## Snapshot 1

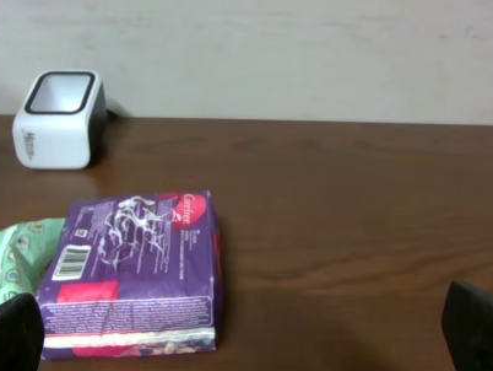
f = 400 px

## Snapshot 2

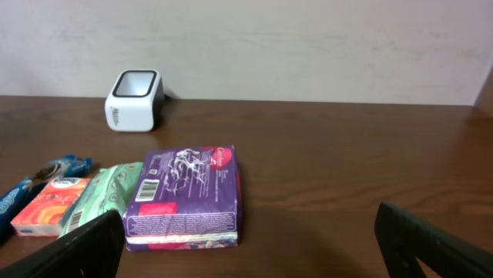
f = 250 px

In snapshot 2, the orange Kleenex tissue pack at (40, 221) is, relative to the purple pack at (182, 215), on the left.
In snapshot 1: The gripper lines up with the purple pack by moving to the left.
